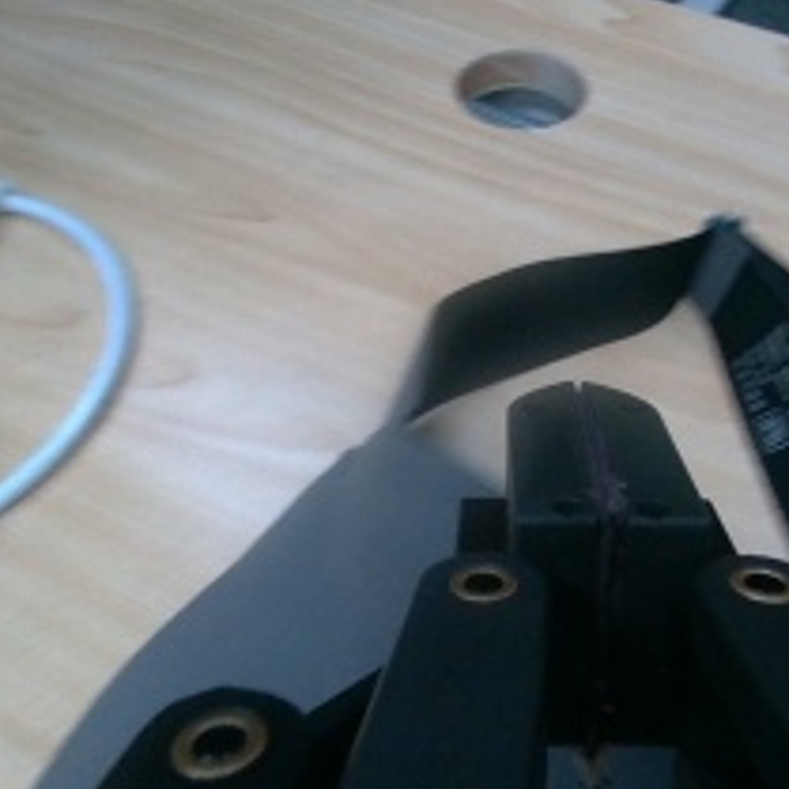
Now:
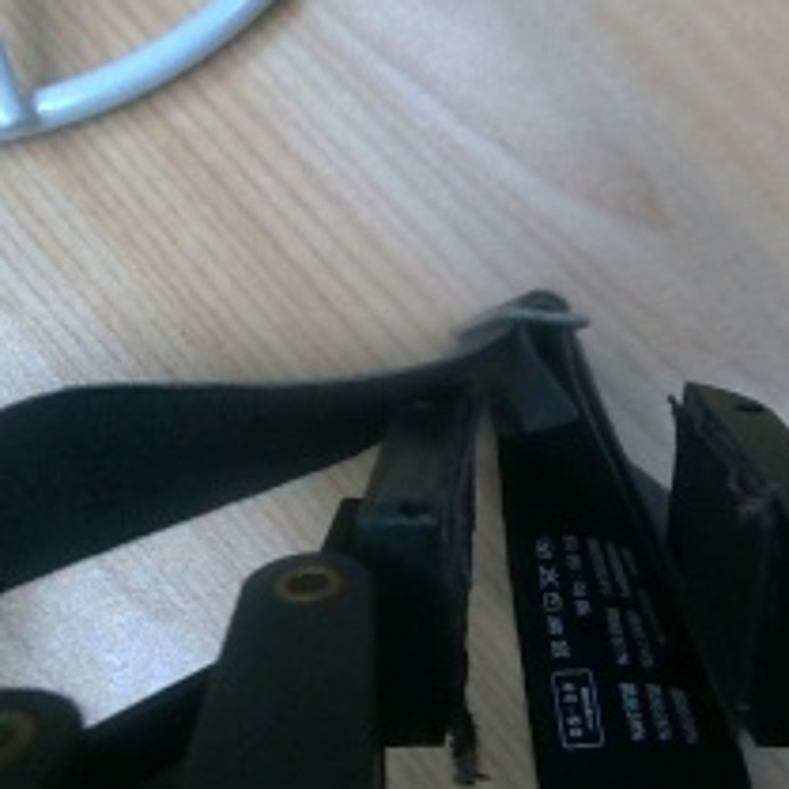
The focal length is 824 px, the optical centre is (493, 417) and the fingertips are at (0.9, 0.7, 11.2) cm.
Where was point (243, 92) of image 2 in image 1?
[94, 463]
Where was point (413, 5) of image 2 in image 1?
[177, 390]
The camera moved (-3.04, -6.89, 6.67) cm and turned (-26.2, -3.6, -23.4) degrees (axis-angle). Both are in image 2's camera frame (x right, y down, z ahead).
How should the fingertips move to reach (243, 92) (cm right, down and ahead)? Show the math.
Match in image 1: (94, 463)
Lens distortion: small
Without the rotation = (94, 463) rotated by (26.2, 3.6, 23.4) degrees = (206, -95)
Shift in y = -95 - 92 = -187 px
Pixels from centre = -95 - 417 = -512 px
Depth = (focal length * move down - pixels from centre * move ahead) / shift = (824 * (-6.89) - (-512) * 6.67) / (-187) = (-5677.36 - (-3415.04)) / (-187) = -2262.32 / (-187) = 12.1 cm
Right of the camera = (x - centre x) * depth / focal length = (243 - 493) * 12.1 / 824 = -3.7 cm
Down from the camera = (y - centre y) * depth / focal length = (92 - 417) * 12.1 / 824 = -4.8 cm
Offset = (right, down, depth) - fingertips = (-3.7, -4.8, 12.1) - (0.9, 0.7, 11.2) = (-4.6, -5.5, 0.9) cm
Would closing now pinch that exact spot? no
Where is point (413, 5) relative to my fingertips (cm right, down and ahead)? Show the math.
Match in image 1: (177, 390)
Lens distortion: small
Without the rotation = (177, 390) rotated by (26.2, 3.6, 23.4) degrees = (313, -147)
Shift in y = -147 - 5 = -152 px
Pixels from centre = -147 - 417 = -564 px
Depth = (focal length * move down - pixels from centre * move ahead) / shift = (824 * (-6.89) - (-564) * 6.67) / (-152) = (-5677.36 - (-3761.88)) / (-152) = -1915.48 / (-152) = 12.6 cm
Right of the camera = (x - centre x) * depth / focal length = (413 - 493) * 12.6 / 824 = -1.2 cm
Down from the camera = (y - centre y) * depth / focal length = (5 - 417) * 12.6 / 824 = -6.3 cm
Offset = (right, down, depth) - fingertips = (-1.2, -6.3, 12.6) - (0.9, 0.7, 11.2) = (-2.1, -7.0, 1.4) cm
Would closing now pinch that exact spot? no
